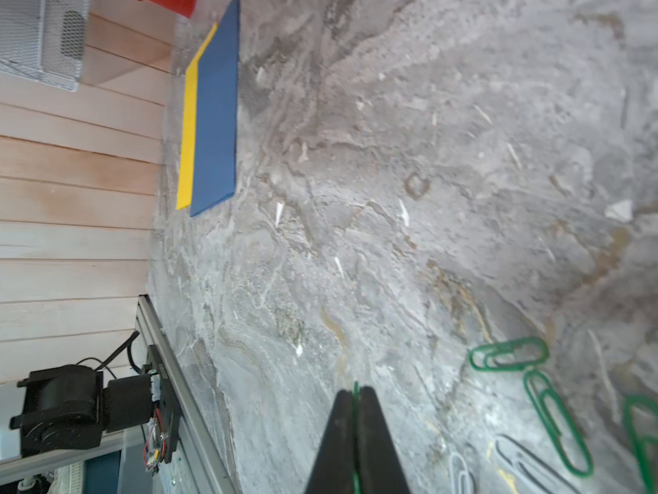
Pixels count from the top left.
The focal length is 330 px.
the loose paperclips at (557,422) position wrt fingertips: right by 0.062 m, down by 0.011 m, forward by 0.003 m
